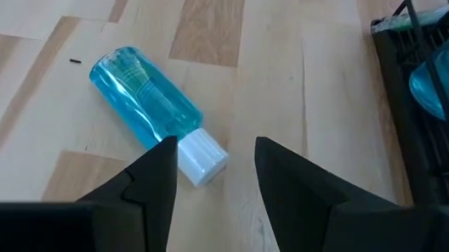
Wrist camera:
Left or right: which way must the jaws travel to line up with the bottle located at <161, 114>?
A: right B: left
B
